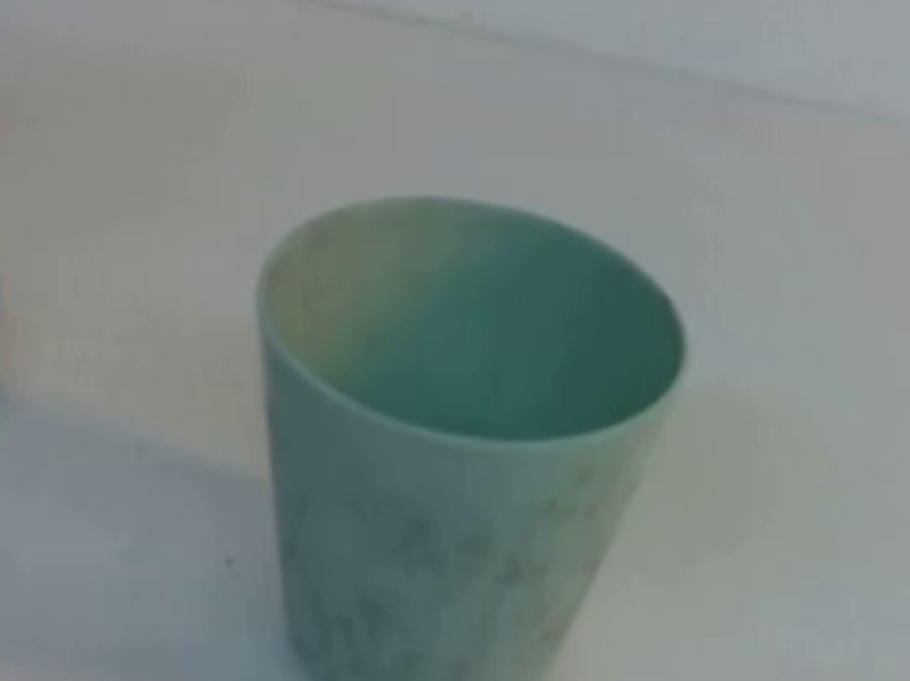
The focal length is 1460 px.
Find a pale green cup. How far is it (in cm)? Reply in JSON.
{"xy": [461, 456], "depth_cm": 24.0}
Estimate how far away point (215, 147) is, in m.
0.471
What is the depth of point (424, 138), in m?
0.503
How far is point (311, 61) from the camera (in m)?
0.528
